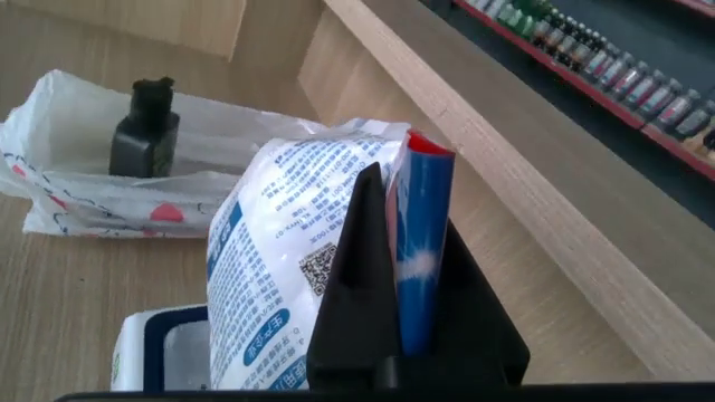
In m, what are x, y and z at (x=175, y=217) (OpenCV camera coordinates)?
(-0.165, 0.016, 0.333)

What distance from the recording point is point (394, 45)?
0.860ft

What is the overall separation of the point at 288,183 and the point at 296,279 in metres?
0.041

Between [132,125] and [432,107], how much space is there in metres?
0.261

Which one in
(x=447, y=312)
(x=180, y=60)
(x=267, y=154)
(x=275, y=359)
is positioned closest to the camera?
(x=447, y=312)

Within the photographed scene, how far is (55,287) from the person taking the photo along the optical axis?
0.292m

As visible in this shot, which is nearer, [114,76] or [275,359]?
[275,359]

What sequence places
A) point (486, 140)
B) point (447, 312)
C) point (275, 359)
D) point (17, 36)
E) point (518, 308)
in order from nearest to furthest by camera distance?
point (447, 312) < point (275, 359) < point (486, 140) < point (518, 308) < point (17, 36)

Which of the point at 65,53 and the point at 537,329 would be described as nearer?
the point at 537,329

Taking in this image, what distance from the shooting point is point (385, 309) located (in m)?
0.072

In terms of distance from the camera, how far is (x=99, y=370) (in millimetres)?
265

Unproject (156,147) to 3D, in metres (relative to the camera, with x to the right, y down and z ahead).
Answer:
(-0.181, -0.047, 0.330)

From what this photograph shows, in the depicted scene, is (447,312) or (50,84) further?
(50,84)

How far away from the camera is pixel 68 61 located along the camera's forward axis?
49.8 cm

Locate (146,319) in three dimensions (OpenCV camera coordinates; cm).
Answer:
(-14.5, 8.3, 25.1)

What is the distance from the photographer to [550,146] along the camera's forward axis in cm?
21.8

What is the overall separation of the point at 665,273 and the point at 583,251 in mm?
30

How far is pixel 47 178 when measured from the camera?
292mm

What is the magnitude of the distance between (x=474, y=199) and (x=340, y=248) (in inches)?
13.53

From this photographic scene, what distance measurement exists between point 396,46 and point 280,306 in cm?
21.3

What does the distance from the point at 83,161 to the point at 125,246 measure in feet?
0.377

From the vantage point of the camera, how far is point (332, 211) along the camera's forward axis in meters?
0.123

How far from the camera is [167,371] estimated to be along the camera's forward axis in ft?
0.763
